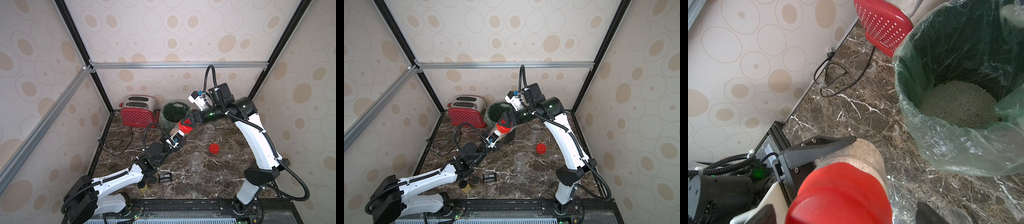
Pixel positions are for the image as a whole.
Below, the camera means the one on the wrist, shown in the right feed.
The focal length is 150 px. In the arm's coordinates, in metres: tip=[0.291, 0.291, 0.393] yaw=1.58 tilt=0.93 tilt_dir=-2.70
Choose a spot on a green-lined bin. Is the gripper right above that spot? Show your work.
Green-lined bin: pixel (936, 140)
Spot straight below the gripper: (846, 211)
Offset right in the image ≈ 0.060 m
Offset up in the image ≈ 0.068 m
Image right, in the arm's axes = (cos(yaw), sin(yaw)) = (cos(1.58), sin(1.58)) = (-0.009, 1.000)
Image up, in the arm's axes = (-sin(yaw), cos(yaw)) = (-1.000, -0.009)
Move = offset right · image right + offset up · image up = 0.060 · (-0.009, 1.000) + 0.068 · (-1.000, -0.009) = (-0.069, 0.059) m
New position = tip + move = (0.291, 0.291) + (-0.069, 0.059) = (0.222, 0.350) m
Distance to move = √((-0.069)² + 0.059²) = 0.091 m
Lined up (within 0.02 m)? 0.091 ≥ 0.02, so no
